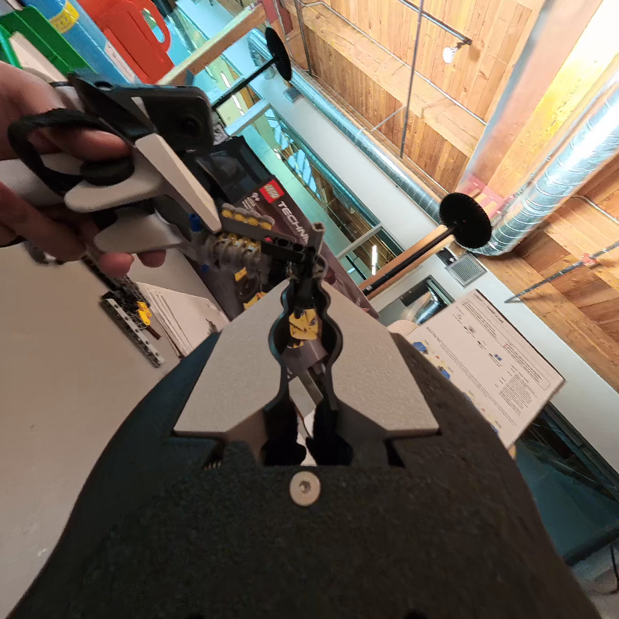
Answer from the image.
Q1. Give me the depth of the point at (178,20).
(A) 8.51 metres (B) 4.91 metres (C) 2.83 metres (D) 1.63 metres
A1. B

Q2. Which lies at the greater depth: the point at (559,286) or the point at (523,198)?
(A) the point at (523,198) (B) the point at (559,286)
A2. B

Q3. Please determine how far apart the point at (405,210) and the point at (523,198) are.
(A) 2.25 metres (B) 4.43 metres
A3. A

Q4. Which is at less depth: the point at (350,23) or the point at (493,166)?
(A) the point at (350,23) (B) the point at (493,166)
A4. B

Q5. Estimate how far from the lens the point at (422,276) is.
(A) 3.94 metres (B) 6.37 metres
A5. A

